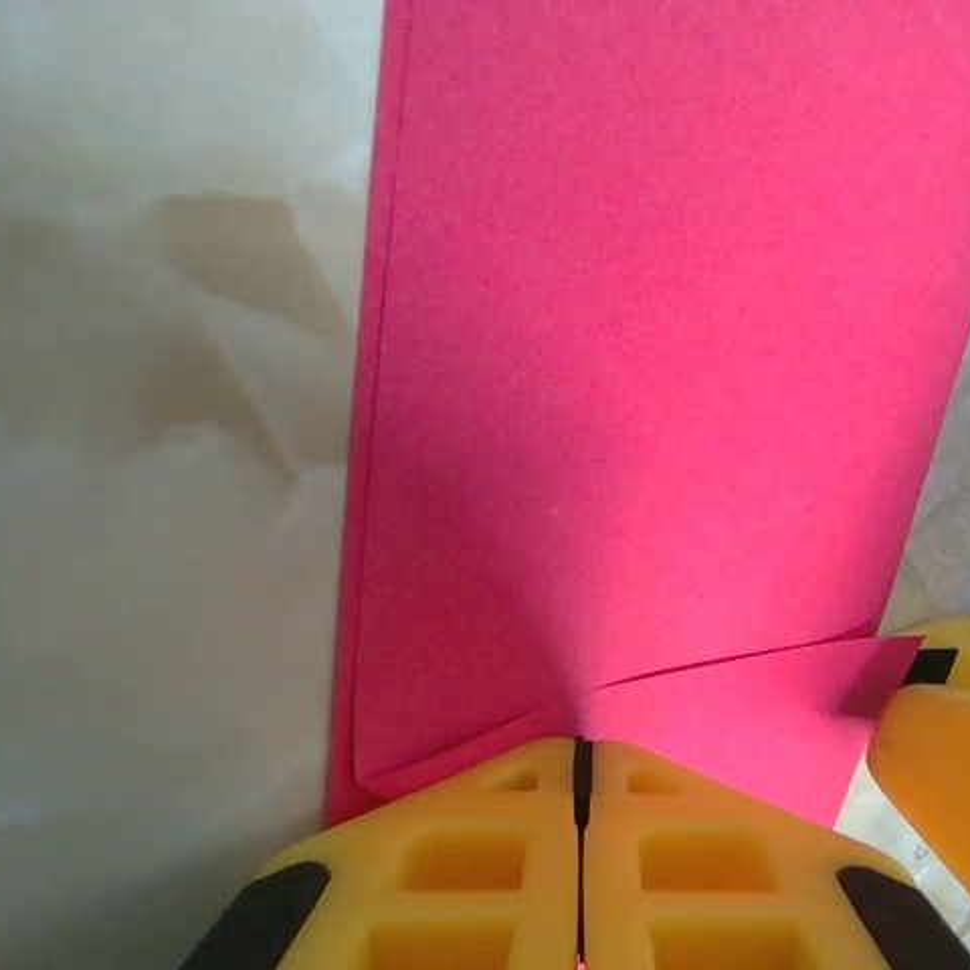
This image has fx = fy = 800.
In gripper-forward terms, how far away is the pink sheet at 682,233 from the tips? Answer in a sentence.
Only counting the approach direction, the pink sheet at 682,233 is forward of the fingertip plane by 15 mm.
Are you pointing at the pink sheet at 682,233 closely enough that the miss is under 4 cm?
nope
